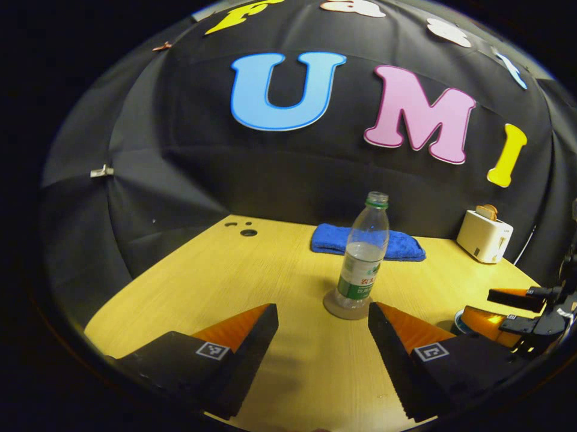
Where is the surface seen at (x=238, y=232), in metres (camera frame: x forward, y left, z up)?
(0.477, 0.127, -0.047)

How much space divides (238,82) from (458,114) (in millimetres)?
526

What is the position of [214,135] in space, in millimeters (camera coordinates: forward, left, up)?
(407, 187, 216)

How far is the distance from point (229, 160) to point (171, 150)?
0.655 ft

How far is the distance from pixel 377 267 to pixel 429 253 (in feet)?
1.073

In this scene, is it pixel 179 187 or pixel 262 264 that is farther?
pixel 179 187

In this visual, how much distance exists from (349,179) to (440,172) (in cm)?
24.1

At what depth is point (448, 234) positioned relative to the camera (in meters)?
0.436

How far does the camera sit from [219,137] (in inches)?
16.02

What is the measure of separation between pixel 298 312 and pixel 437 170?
463mm

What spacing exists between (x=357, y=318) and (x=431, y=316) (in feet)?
0.430

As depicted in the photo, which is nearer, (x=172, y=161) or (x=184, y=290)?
(x=184, y=290)

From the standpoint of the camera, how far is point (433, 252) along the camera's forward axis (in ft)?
1.291

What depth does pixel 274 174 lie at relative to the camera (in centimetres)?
43.5

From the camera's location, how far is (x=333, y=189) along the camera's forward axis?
428 millimetres

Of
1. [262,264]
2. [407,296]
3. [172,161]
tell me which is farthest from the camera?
[172,161]

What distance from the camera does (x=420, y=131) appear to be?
1.032 ft

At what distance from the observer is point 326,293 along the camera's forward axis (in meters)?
0.272

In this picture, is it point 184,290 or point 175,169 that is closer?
point 184,290

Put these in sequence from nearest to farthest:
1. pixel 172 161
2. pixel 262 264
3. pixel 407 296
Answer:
pixel 407 296 < pixel 262 264 < pixel 172 161

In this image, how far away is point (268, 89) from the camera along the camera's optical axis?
13.09 inches

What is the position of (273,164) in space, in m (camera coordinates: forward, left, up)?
(0.421, 0.036, 0.133)

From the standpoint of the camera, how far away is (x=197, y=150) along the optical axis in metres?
0.433
